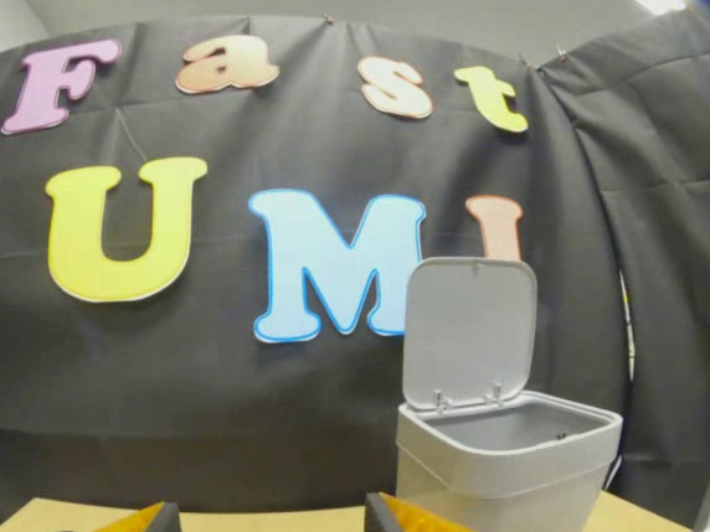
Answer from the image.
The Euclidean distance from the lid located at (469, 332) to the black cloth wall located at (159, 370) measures 549 millimetres.
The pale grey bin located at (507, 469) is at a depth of 281 millimetres.
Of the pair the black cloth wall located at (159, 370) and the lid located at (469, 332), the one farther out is the black cloth wall.
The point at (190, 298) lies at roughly 701 millimetres from the camera.
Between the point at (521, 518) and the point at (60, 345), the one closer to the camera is the point at (521, 518).
